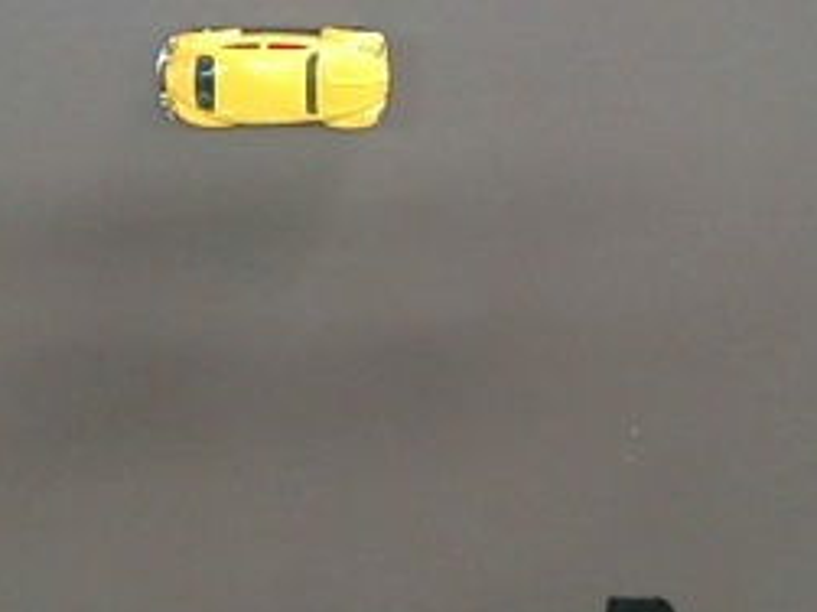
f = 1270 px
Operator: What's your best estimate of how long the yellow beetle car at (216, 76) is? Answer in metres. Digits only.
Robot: 0.109
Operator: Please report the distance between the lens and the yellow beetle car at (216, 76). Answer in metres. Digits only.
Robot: 0.585
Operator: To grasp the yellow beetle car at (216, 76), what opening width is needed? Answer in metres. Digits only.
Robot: 0.045
